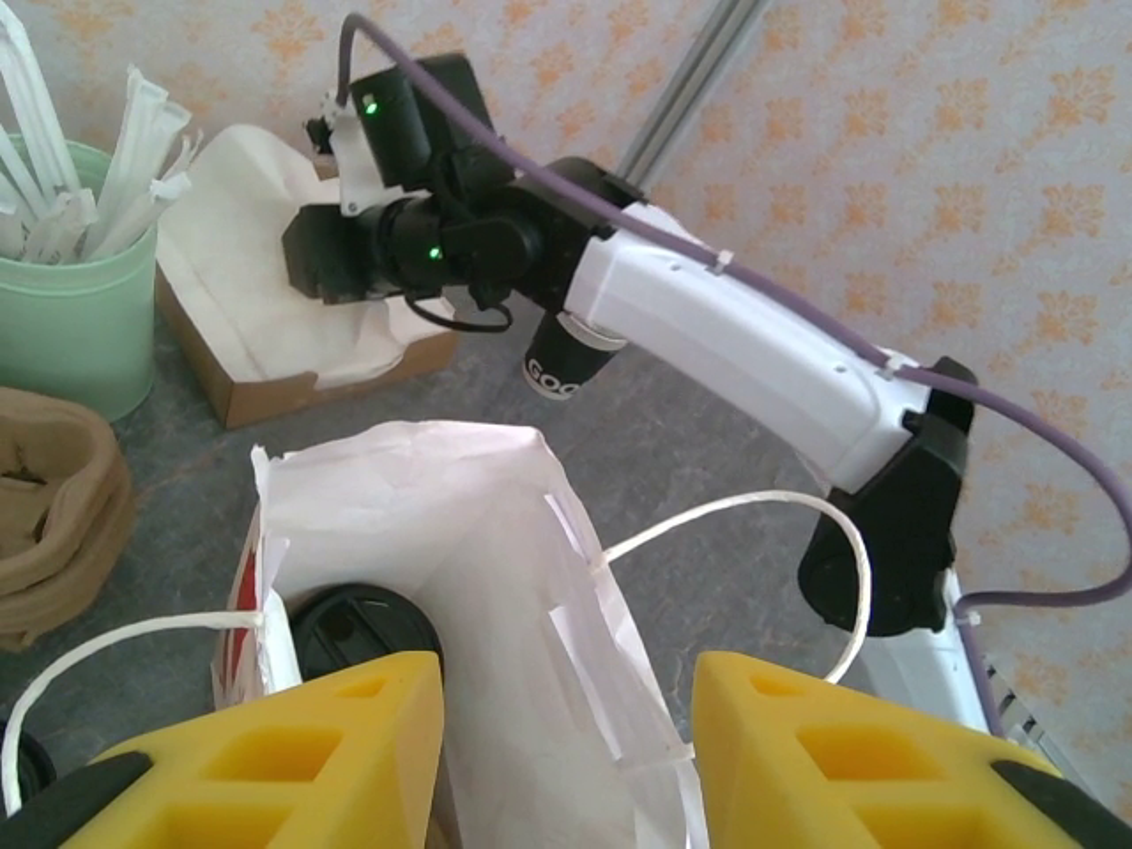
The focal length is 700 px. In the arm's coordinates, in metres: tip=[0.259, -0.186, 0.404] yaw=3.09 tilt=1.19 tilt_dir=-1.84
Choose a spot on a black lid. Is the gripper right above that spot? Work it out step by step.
Black lid: at (363, 628)
Spot straight below the gripper: below the picture
Gap right in the picture: about 0.020 m
Gap up in the picture: about 0.110 m
Picture right, in the arm's axes = (cos(yaw), sin(yaw)) = (cos(3.09), sin(3.09)) = (-0.999, 0.052)
Picture up, in the arm's axes = (-sin(yaw), cos(yaw)) = (-0.052, -0.999)
Move = gap right * picture right + gap up * picture up = 0.020 * (-0.999, 0.052) + 0.110 * (-0.052, -0.999) = (-0.026, -0.109) m
Target = tip + move = (0.259, -0.186) + (-0.026, -0.109) = (0.233, -0.295) m
Distance to move = sqrt((-0.026)^2 + (-0.109)^2) = 0.112 m
Lined up (within 0.02 m)? 0.112 >= 0.02, so no
